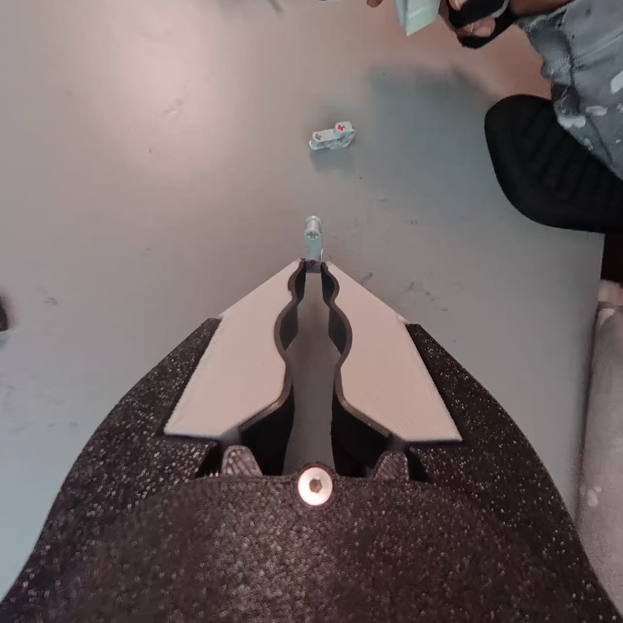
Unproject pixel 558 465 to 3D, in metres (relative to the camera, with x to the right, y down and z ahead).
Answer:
(0.162, 0.100, 0.199)

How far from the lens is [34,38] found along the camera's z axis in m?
0.152

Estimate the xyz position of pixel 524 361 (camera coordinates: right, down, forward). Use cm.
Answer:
(15.0, 3.4, 21.0)

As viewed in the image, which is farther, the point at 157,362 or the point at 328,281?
the point at 157,362

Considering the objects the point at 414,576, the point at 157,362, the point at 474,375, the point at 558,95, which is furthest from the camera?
the point at 558,95

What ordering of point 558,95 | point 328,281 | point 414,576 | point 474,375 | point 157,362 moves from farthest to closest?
point 558,95 → point 474,375 → point 157,362 → point 328,281 → point 414,576

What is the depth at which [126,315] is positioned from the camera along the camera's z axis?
0.141 m

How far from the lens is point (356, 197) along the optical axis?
0.643 ft

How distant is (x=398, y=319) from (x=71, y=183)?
0.552 ft

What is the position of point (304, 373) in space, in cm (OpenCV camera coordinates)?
(-0.4, 3.3, 16.2)

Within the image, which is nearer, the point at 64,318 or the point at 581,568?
the point at 581,568

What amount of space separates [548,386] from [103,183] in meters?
0.305

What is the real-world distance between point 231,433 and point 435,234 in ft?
0.651

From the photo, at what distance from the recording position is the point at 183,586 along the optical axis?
0.142 ft

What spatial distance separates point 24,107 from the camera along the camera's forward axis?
14.4 centimetres

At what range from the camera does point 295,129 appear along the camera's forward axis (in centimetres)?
19.2

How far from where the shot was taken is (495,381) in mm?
199

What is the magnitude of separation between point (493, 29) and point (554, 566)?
1.014 feet

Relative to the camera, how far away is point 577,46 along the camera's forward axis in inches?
8.00

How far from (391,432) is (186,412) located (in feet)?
0.152

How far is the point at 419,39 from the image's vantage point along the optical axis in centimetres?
25.3

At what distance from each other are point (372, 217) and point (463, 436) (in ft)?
0.526
